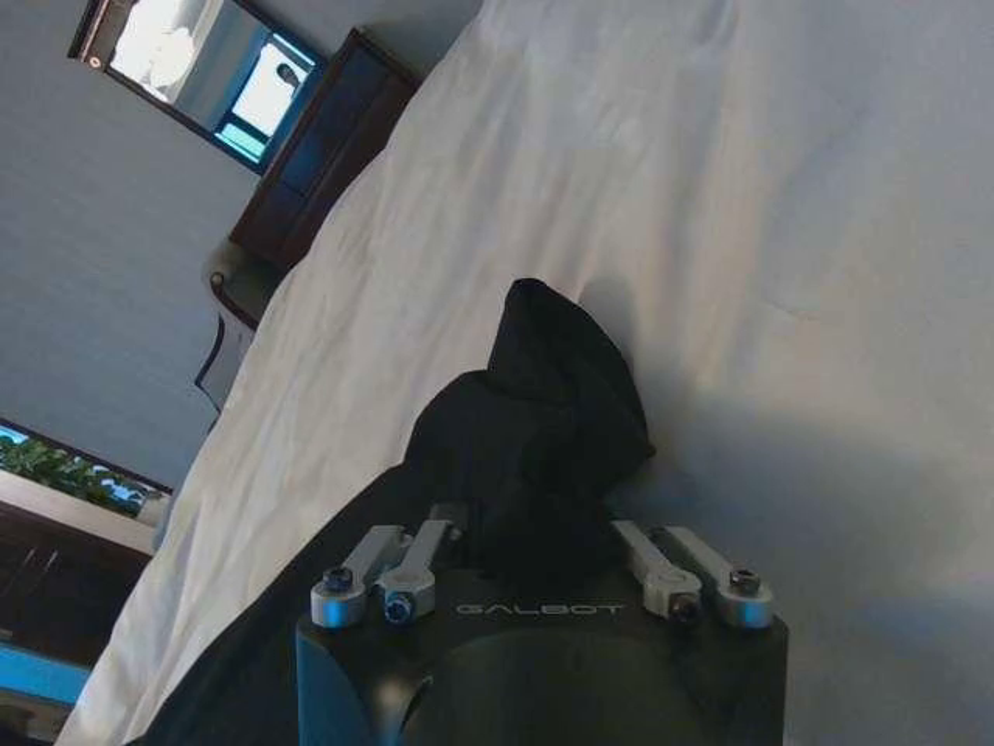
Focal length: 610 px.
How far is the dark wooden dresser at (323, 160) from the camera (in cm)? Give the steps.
Actual span ≈ 114.1 cm
Edges: (264, 260), (387, 53)
Span in pixels = sqrt((387 - 264)^2 + (260 - 53)^2) = 241 px
Distance = focal length * actual span / span in pixels = 610 * 114.1 / 241 = 288.8 cm
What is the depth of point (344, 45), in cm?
260.9
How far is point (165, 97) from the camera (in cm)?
302.8
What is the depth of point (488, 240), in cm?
43.8
